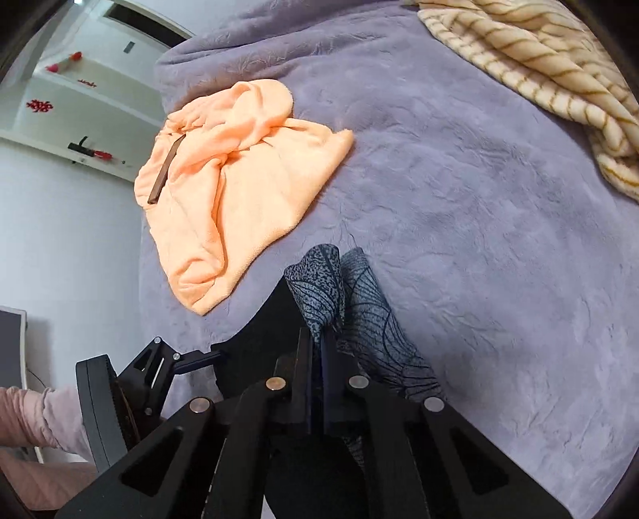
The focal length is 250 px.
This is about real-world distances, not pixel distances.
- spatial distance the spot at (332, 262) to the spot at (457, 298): 8.3 centimeters
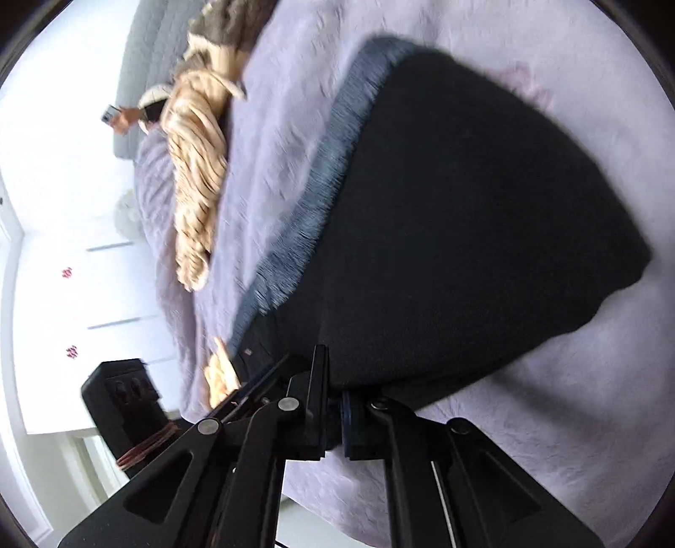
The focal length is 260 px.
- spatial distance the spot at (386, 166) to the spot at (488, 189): 6.2 centimeters
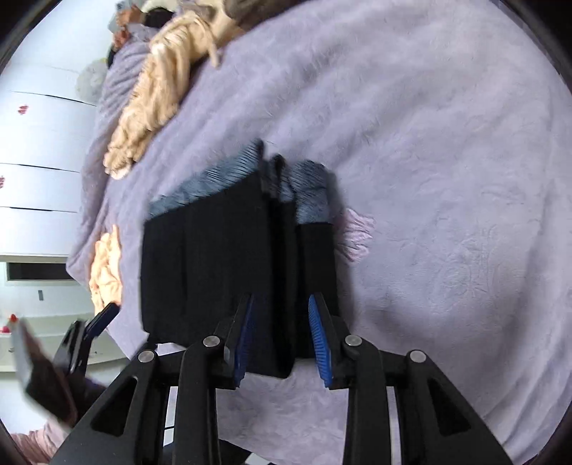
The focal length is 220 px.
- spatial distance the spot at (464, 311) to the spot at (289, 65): 28.8 centimeters
